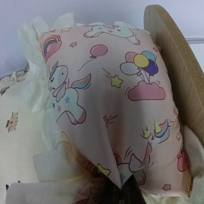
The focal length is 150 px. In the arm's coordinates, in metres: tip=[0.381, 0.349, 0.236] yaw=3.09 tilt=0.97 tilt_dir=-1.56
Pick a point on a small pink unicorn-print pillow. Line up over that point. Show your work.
Small pink unicorn-print pillow: pixel (118, 97)
Spot straight below the gripper: (122, 176)
Error right in the picture ≈ 0.000 m
Error up in the picture ≈ 0.048 m
Picture right, in the arm's axes = (cos(yaw), sin(yaw)) = (cos(3.09), sin(3.09)) = (-0.999, 0.052)
Picture up, in the arm's axes = (-sin(yaw), cos(yaw)) = (-0.052, -0.999)
Move = error right × picture right + error up × picture up = 0.000 × (-0.999, 0.052) + 0.048 × (-0.052, -0.999) = (-0.002, -0.048) m
New position = tip + move = (0.381, 0.349) + (-0.002, -0.048) = (0.379, 0.301) m
Length of the move = √((-0.002)² + (-0.048)²) = 0.048 m
Lined up to begin with (within 0.02 m)? 0.048 ≥ 0.02, so no
